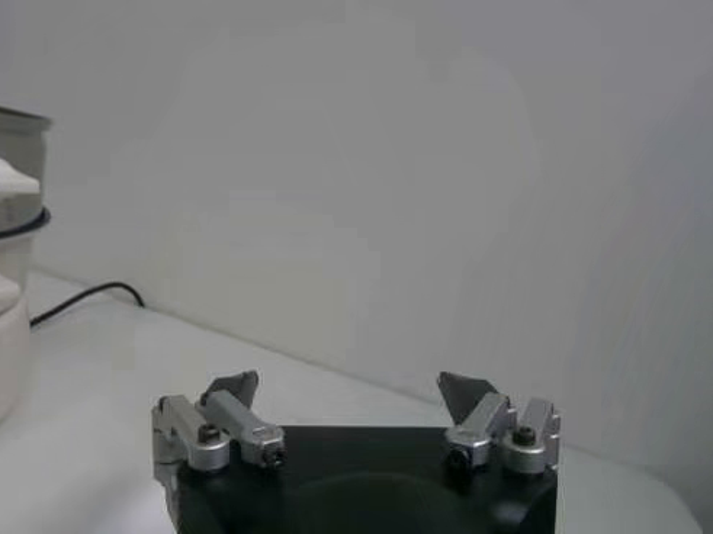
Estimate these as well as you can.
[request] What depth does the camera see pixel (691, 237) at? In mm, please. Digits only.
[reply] 436
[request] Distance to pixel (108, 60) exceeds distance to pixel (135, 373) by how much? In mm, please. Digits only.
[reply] 139
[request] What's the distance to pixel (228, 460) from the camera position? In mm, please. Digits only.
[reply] 144
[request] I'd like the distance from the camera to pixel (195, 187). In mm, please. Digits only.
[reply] 567
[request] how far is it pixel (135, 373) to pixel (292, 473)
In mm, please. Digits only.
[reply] 361
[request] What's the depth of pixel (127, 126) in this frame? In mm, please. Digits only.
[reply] 586
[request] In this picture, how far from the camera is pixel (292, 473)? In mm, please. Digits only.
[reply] 140
